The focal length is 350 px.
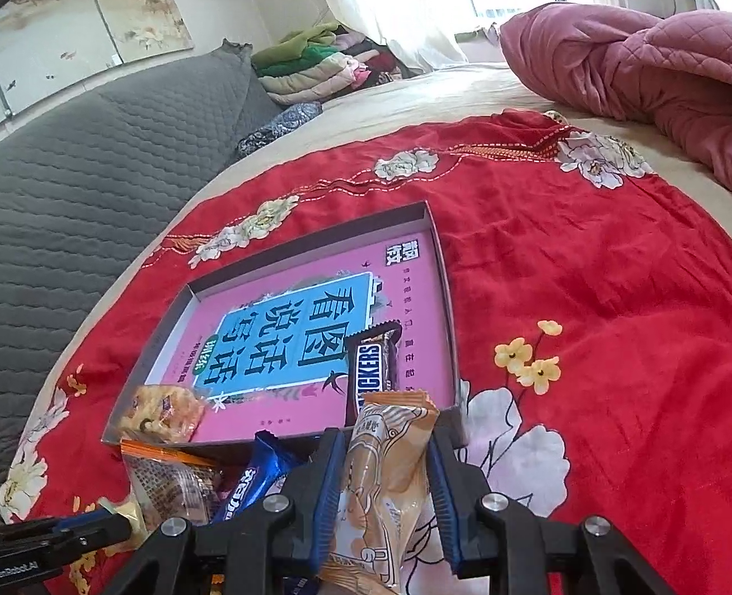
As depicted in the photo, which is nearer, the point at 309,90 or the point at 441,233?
the point at 441,233

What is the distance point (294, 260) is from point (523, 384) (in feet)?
0.886

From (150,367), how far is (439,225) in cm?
33.2

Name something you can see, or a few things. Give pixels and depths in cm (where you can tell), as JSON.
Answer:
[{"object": "pale orange snack pouch", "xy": [384, 488], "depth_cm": 9.2}, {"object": "pink quilt", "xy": [698, 80]}]

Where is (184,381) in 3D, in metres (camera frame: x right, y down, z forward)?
(-0.175, 0.074, 0.290)

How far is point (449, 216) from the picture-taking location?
0.333 metres

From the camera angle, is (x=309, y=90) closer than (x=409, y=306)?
No

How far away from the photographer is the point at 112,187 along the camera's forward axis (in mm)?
746

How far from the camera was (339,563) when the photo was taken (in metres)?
0.083

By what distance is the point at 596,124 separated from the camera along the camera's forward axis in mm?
465

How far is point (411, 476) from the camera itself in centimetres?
9.6

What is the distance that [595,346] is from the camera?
17.3 cm

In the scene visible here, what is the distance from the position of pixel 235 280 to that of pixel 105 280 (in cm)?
58.9

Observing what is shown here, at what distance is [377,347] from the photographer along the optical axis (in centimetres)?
20.8

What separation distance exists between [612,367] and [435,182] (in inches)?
12.28

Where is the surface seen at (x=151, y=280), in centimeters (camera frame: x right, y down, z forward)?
(-38.7, -4.5, 53.7)

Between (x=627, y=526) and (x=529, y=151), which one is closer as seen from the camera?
(x=627, y=526)

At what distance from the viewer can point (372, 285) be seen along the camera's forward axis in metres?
0.292
